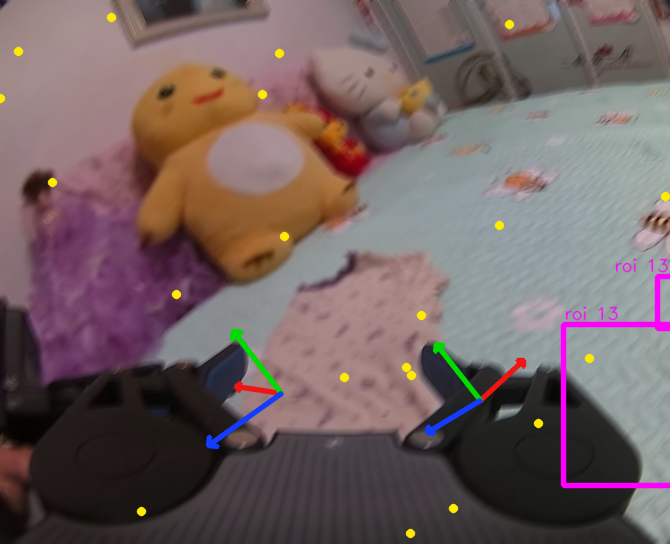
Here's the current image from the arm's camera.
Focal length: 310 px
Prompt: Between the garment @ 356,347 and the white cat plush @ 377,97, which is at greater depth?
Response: white cat plush

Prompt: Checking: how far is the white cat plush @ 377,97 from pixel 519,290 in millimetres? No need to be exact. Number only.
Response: 1081

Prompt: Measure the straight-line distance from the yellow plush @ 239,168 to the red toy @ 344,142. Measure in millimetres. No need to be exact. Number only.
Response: 543

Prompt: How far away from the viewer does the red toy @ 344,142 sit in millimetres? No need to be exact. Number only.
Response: 1051

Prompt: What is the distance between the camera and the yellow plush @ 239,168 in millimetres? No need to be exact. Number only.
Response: 624

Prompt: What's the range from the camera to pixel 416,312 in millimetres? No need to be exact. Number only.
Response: 299

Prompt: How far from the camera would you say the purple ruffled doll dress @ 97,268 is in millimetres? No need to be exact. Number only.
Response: 547

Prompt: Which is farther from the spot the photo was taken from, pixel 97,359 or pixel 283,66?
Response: pixel 283,66

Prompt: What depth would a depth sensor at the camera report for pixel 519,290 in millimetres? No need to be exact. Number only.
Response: 275

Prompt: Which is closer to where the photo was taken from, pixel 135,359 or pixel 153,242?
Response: pixel 135,359

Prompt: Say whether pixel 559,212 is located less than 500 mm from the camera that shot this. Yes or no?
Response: yes

